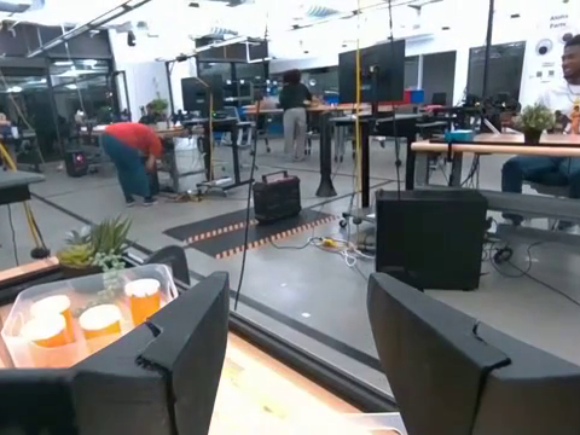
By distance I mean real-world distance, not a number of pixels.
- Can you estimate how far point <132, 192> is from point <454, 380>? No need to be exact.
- 4.5 m.
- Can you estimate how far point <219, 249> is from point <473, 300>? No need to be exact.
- 1.8 m.
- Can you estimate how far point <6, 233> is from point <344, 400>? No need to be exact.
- 4.2 m.
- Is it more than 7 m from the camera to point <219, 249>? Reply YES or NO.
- NO.
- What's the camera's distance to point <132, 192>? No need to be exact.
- 4.2 m.
